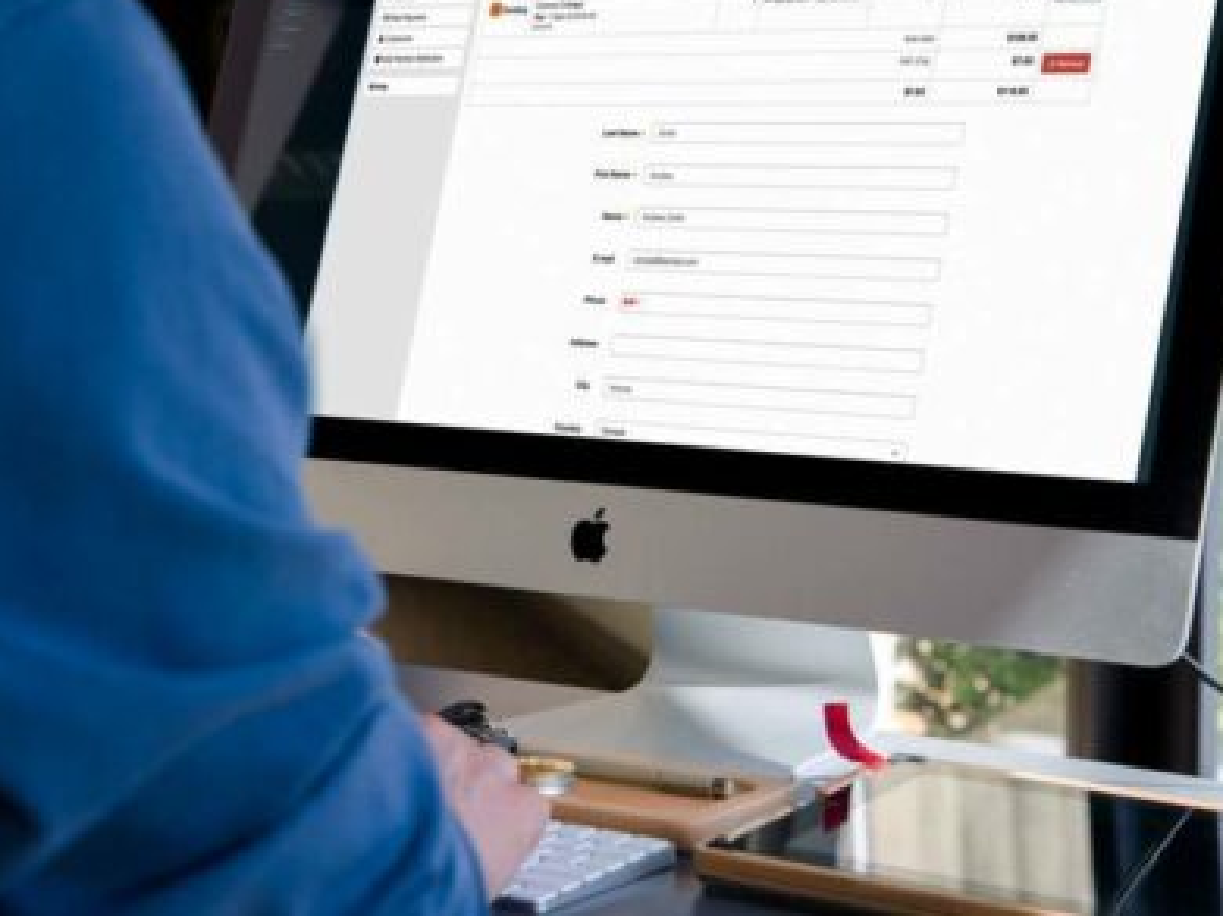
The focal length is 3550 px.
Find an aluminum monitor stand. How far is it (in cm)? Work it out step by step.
Position in the image: (725, 701)
Endpoints: (515, 732), (889, 672)
Apparent size = √((889 − 515)² + (732 − 672)²) = 379 px
Actual size ≈ 21.8 cm
Depth = focal length × actual size / apparent size = 3550 × 21.8 / 379 = 204.2 cm
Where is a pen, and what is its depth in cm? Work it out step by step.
Position in the image: (653, 776)
Endpoints: (569, 757), (738, 788)
Apparent size = √((738 − 569)² + (788 − 757)²) = 172 px
Actual size ≈ 9.4 cm
Depth = focal length × actual size / apparent size = 3550 × 9.4 / 172 = 194.0 cm
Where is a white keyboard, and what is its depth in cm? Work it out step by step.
Position in the image: (581, 867)
Endpoints: (493, 905), (669, 842)
Apparent size = √((669 − 493)² + (905 − 842)²) = 187 px
Actual size ≈ 9.2 cm
Depth = focal length × actual size / apparent size = 3550 × 9.2 / 187 = 174.7 cm
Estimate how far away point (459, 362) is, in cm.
201.0
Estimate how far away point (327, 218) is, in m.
2.10
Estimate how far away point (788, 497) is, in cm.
188.4
